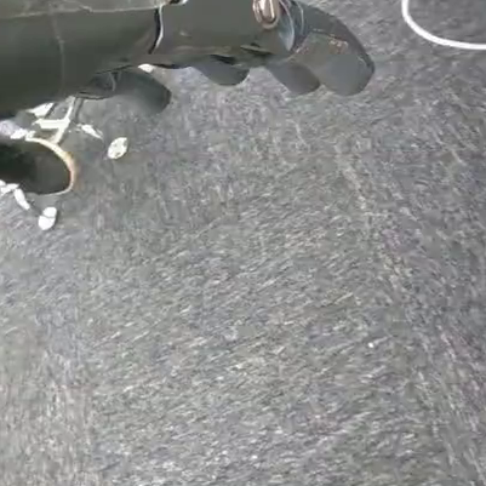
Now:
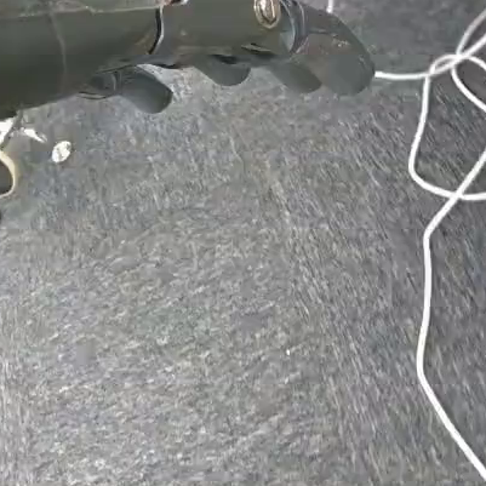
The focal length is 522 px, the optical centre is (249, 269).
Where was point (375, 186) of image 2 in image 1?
[459, 165]
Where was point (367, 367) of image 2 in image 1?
[462, 360]
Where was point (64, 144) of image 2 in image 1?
[121, 140]
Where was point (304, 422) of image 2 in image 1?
[393, 420]
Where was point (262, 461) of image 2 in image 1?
[347, 462]
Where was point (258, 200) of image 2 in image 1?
[329, 186]
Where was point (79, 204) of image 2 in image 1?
[137, 199]
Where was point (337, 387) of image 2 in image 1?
[428, 382]
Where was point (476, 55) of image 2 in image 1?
out of view
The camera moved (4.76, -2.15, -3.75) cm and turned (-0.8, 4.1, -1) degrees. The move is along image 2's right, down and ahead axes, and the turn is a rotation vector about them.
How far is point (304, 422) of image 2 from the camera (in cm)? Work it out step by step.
Same point in image 1: (393, 420)
Lens distortion: small
Without the rotation = (393, 420) rotated by (0.8, -4.1, 1) degrees = (351, 412)
Shift in x = 351 − 304 = 47 px
Pixels from centre = 351 − 249 = 102 px
Depth = (focal length × move right − pixels from centre × move ahead) ÷ shift = (522 × 4.76 − 102 × (-3.75)) ÷ 47 = (2484.72 − (-382.5)) ÷ 47 = 2867.22 ÷ 47 = 61.0 cm
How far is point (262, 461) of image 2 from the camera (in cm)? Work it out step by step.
Same point in image 1: (347, 462)
Lens distortion: small
Without the rotation = (347, 462) rotated by (0.8, -4.1, 1) degrees = (305, 453)
Shift in x = 305 − 262 = 43 px
Pixels from centre = 305 − 249 = 56 px
Depth = (focal length × move right − pixels from centre × move ahead) ÷ shift = (522 × 4.76 − 56 × (-3.75)) ÷ 43 = (2484.72 − (-210)) ÷ 43 = 2694.72 ÷ 43 = 62.7 cm
